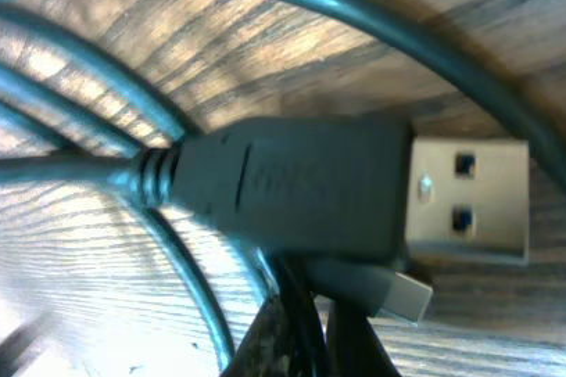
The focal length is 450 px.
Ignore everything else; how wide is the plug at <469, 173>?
1.5 centimeters
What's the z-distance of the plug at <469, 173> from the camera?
5.8 centimeters
